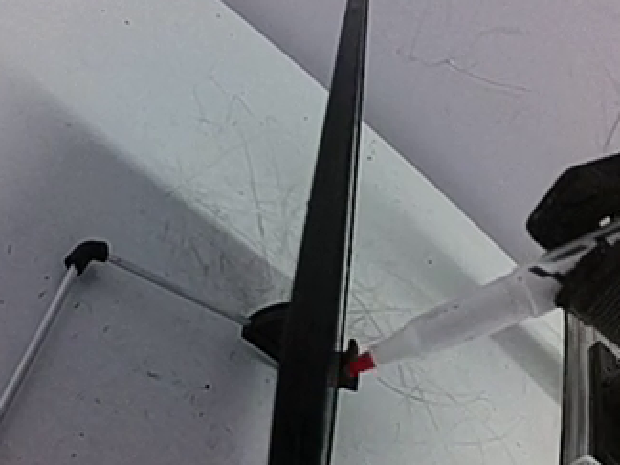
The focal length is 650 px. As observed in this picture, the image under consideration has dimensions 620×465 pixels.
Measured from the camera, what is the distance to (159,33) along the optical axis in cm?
56.9

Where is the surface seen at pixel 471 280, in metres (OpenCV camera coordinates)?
(0.154, 0.045, 0.606)

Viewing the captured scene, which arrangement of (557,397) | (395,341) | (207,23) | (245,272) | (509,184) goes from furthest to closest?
1. (509,184)
2. (207,23)
3. (557,397)
4. (245,272)
5. (395,341)

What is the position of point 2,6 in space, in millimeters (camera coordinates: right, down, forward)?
(-235, -175, 443)

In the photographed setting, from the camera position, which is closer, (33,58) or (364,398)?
(364,398)

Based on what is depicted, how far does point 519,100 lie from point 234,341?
1.555 ft

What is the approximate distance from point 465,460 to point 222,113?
330 mm

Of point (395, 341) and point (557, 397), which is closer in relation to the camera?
point (395, 341)

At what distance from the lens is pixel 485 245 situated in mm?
686

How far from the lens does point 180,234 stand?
39.1 cm

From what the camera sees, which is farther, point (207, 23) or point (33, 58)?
point (207, 23)

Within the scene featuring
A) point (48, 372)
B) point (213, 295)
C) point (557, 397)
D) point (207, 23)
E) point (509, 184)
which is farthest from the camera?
point (509, 184)

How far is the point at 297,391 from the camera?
65mm

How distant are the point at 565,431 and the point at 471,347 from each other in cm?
11.6

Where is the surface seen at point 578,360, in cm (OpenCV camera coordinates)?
(27.3, 12.9, 61.4)

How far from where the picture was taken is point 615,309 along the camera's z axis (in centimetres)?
10.4

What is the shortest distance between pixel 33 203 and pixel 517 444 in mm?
374

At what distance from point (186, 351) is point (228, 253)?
93mm

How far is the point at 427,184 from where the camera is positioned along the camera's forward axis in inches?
27.86

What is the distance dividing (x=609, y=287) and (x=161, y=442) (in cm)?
23.1

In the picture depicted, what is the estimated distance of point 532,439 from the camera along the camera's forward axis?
47.4 cm

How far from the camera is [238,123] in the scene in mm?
537

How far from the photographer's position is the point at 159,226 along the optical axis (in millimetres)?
384
